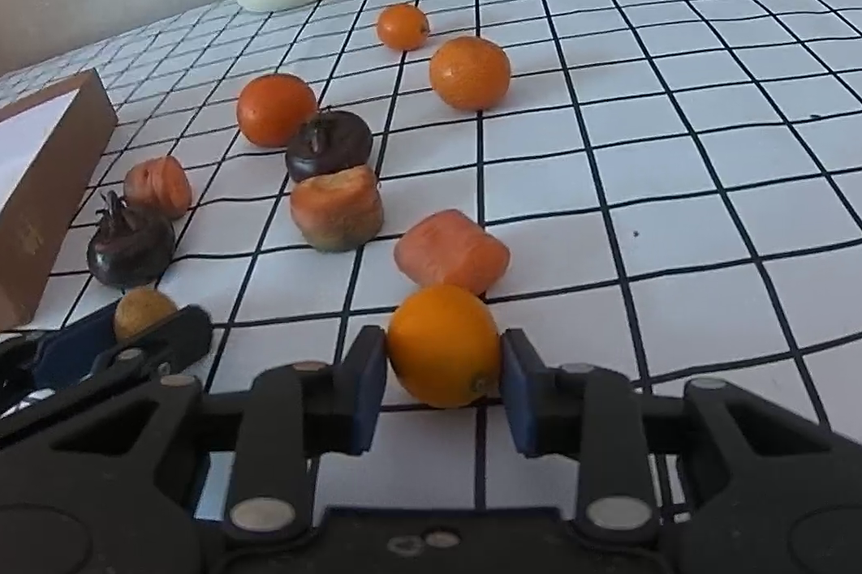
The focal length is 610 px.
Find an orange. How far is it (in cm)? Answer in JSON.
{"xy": [441, 337], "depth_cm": 13.5}
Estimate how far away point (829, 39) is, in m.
0.289
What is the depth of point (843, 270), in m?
0.168
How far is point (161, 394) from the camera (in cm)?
8.4
